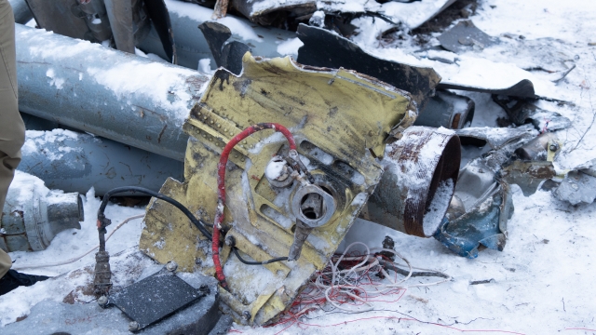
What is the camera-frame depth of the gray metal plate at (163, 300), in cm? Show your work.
Opposite edges: (135, 329), (205, 292)
True size parallel to the image plane ≈ 32.1 cm
Size in the image = √((205 − 135)² + (329 − 292)²) = 79 px
Focal length ≈ 530 px
Depth = focal length × true size / size in the image = 530 × 32.1 / 79 = 215.4 cm
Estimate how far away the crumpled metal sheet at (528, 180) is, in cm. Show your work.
Opposite edges: (500, 174), (556, 174)
True size parallel to the image plane ≈ 33.0 cm
Size in the image = 556 − 500 = 56 px
Depth = focal length × true size / size in the image = 530 × 33.0 / 56 = 312.3 cm
